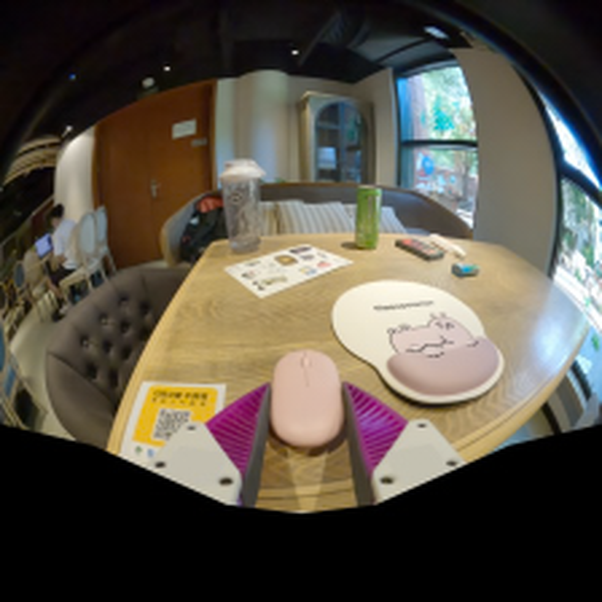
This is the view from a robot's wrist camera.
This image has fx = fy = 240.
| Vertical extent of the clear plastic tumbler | 202 mm |
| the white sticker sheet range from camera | 419 mm |
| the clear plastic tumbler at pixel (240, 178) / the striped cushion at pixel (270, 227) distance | 915 mm |
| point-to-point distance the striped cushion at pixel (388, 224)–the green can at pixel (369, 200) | 938 mm |
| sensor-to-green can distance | 474 mm |
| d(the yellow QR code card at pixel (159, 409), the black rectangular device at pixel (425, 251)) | 583 mm |
